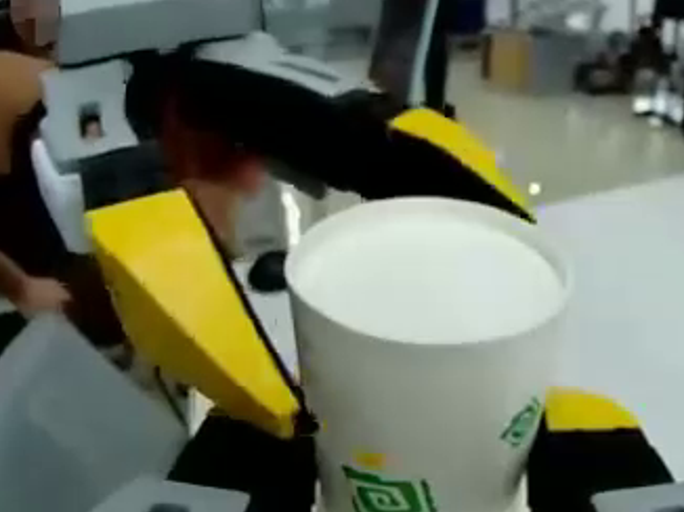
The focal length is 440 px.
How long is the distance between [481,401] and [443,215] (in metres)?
0.042

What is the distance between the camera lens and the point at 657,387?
0.346m

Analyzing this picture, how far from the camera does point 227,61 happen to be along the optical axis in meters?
0.144

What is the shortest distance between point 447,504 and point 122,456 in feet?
1.052

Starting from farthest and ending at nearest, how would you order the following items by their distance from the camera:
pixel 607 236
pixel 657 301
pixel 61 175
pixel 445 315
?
pixel 607 236 > pixel 657 301 > pixel 61 175 > pixel 445 315

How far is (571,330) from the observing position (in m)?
0.442

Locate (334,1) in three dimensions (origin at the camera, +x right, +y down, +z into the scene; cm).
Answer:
(-20.8, -350.4, 546.9)

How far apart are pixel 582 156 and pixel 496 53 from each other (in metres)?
2.343

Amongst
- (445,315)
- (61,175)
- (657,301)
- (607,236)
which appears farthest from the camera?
(607,236)

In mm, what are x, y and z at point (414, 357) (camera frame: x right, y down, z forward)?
(10, 15, 64)

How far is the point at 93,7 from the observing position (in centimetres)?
10.6

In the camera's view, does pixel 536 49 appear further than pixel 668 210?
Yes

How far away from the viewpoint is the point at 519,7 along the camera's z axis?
4.788 meters

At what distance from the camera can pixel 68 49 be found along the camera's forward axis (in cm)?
11.1

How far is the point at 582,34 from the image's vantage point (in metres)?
4.329

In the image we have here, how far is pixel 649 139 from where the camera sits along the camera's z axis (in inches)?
140.16

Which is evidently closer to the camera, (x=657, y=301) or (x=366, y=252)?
(x=366, y=252)

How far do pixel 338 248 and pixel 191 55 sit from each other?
106mm

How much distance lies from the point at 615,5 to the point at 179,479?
6.118 meters

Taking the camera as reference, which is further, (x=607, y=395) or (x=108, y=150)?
(x=607, y=395)

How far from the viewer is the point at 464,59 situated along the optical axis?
545.2 cm

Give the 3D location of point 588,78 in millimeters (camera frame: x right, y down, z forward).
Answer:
(3000, -2143, 4542)
